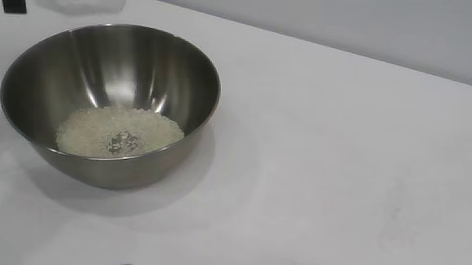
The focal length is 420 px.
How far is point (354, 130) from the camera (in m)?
0.527
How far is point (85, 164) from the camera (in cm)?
36.5
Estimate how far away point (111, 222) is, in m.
0.410
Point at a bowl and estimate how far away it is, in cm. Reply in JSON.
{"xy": [134, 66], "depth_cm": 50.6}
